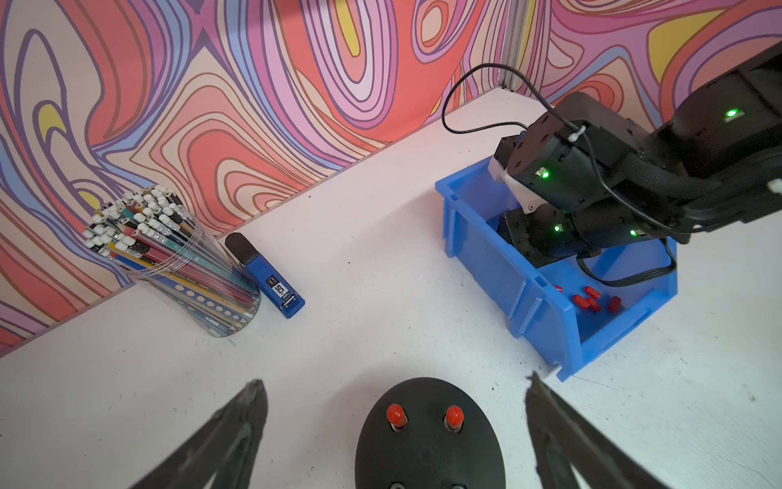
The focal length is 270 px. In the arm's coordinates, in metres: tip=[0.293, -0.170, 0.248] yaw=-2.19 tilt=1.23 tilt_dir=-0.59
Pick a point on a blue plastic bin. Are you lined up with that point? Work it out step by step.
Blue plastic bin: pixel (486, 258)
Where the gripper would land if it went straight down: (411, 454)
Error right in the image ≈ 0.100 m
Error up in the image ≈ 0.185 m
Image right, in the arm's axes = (cos(yaw), sin(yaw)) = (cos(-2.19), sin(-2.19)) = (-0.580, -0.814)
Image up, in the arm's axes = (-sin(yaw), cos(yaw)) = (0.814, -0.580)
Move = error right × image right + error up × image up = 0.100 × (-0.580, -0.814) + 0.185 × (0.814, -0.580) = (0.093, -0.189) m
Target = tip + move = (0.293, -0.170) + (0.093, -0.189) = (0.386, -0.359) m
Length of the move = √(0.093² + (-0.189)²) = 0.211 m
Lined up (within 0.02 m)? 0.211 ≥ 0.02, so no
